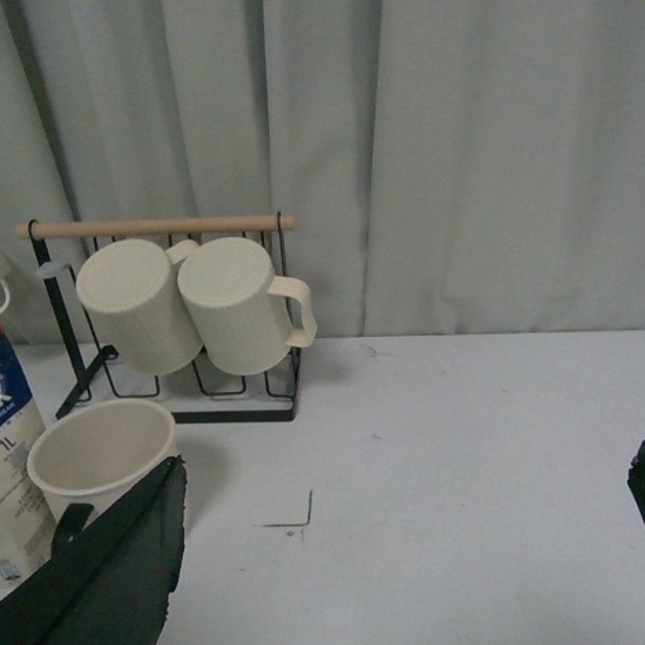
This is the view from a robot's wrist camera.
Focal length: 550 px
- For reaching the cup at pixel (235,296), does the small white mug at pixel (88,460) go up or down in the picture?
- up
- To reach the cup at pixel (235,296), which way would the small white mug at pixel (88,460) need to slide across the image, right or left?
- right
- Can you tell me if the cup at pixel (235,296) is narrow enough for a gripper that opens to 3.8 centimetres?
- no
